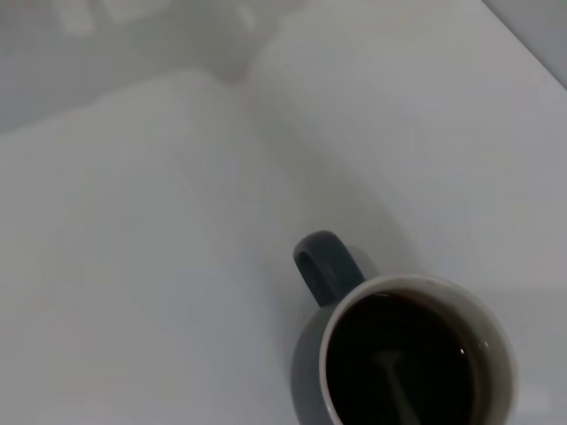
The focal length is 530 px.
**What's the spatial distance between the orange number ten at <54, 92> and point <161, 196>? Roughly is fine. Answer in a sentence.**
I can't spot any orange number ten.

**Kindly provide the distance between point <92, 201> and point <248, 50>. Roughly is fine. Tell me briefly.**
~0.14 m

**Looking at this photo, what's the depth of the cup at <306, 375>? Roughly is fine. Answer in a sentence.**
That's 0.28 m.

